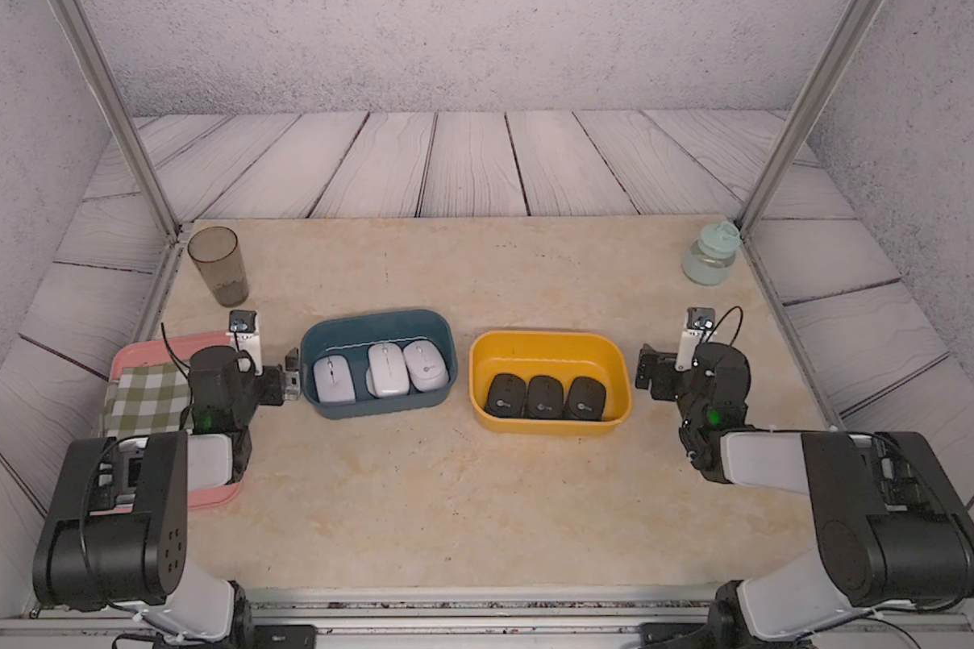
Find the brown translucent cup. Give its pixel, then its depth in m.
(214, 249), 1.013 m
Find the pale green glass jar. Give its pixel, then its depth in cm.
(706, 262), 109.1 cm
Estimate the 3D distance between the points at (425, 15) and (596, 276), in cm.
56.6
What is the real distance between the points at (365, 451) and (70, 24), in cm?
78.7
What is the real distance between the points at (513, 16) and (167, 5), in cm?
53.5
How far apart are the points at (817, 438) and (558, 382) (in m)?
0.498
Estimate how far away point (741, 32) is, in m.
0.974
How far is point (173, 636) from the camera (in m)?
0.583
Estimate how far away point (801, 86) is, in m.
1.043
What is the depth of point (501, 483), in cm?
89.7
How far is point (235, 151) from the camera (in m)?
1.151
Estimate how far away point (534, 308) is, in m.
1.105
